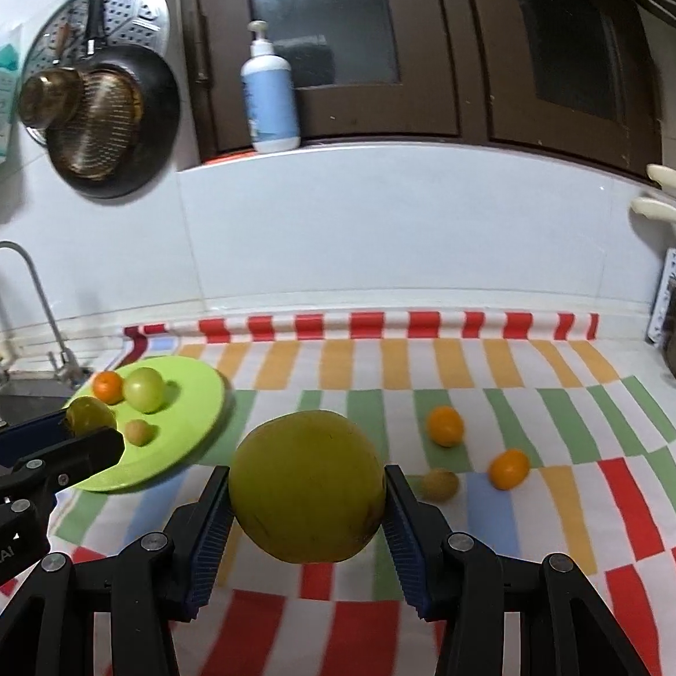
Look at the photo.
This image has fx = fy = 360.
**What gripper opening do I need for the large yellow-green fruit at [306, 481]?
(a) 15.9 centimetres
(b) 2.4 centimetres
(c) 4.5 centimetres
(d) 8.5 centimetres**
c

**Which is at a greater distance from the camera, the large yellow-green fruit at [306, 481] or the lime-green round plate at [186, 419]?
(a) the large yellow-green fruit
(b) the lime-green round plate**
b

